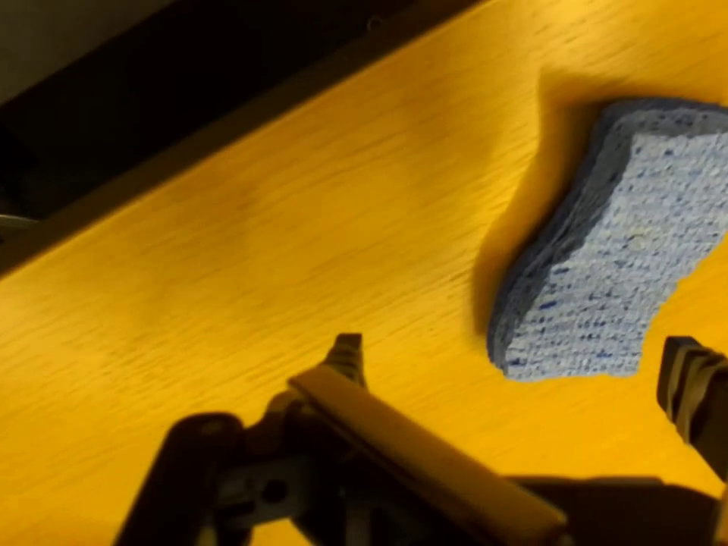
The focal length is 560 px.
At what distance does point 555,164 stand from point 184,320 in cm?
14.1

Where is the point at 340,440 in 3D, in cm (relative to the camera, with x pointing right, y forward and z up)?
(-0.4, 10.0, -3.0)

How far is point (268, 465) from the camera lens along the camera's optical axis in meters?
0.11

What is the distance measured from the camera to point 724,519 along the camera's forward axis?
0.07m

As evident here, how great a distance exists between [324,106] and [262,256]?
0.181 ft

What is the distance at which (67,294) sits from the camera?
0.19 metres

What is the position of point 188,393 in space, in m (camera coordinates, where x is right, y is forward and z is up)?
(-0.067, 0.219, -0.046)

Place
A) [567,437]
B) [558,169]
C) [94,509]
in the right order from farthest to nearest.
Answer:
[567,437]
[94,509]
[558,169]

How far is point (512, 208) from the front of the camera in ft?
0.65

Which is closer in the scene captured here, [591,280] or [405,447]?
[405,447]

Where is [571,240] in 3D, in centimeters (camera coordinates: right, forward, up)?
(7.1, 18.5, 1.1)

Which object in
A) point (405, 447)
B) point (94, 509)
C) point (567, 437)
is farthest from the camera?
point (567, 437)

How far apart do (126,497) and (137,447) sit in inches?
1.30

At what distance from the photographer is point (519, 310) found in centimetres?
20.0

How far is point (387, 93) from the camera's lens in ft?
0.55

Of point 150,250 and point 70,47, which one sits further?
point 70,47

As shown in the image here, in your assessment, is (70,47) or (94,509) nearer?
(70,47)

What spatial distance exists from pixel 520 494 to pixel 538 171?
5.42 inches

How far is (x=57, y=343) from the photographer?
195 millimetres

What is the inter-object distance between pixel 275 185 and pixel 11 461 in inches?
5.96

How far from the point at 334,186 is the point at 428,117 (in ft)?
0.12

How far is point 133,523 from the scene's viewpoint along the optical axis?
0.08 meters

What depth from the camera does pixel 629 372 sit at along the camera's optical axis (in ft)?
0.74
